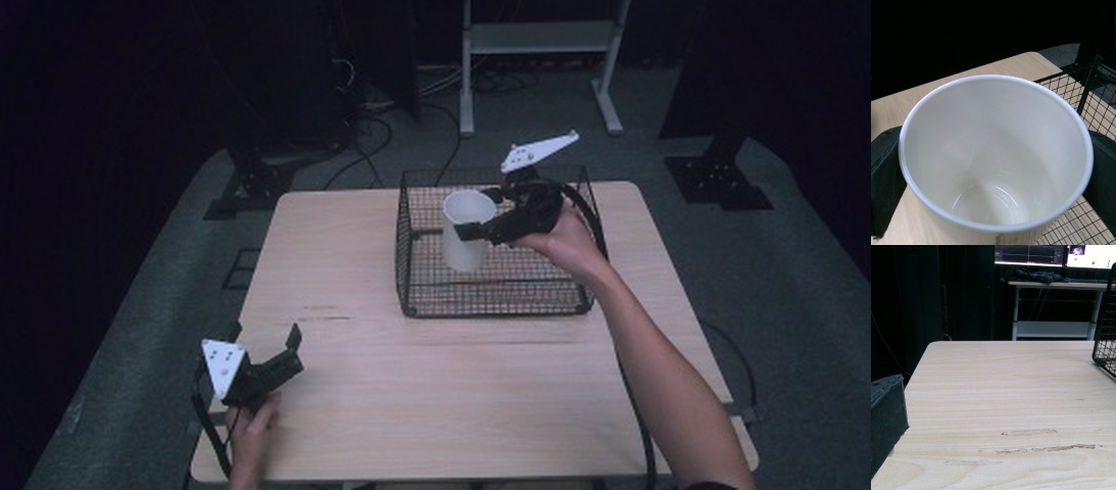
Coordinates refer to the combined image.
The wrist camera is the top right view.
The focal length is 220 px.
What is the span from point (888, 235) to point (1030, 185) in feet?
0.86

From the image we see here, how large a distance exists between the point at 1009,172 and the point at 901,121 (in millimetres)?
368

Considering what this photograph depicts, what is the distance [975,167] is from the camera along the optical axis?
132 mm

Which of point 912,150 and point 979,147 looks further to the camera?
point 979,147

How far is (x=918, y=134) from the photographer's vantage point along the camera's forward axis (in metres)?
0.08

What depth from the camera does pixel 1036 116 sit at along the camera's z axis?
0.10 metres

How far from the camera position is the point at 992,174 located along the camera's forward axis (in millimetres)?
137

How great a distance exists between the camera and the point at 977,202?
133 millimetres

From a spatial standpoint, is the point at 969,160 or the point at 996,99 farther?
the point at 969,160

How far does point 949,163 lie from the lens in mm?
113

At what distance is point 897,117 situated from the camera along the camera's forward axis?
0.45 metres

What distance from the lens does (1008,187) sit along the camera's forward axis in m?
0.14

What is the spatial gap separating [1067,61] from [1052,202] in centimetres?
168.8

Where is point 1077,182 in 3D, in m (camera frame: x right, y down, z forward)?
(0.027, 0.019, 0.075)

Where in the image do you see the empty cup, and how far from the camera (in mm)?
(996, 153), 126 mm

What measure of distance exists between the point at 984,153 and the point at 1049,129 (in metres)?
0.04

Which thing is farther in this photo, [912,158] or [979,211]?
[979,211]

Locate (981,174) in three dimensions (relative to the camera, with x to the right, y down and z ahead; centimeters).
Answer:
(-0.8, 3.2, 13.7)
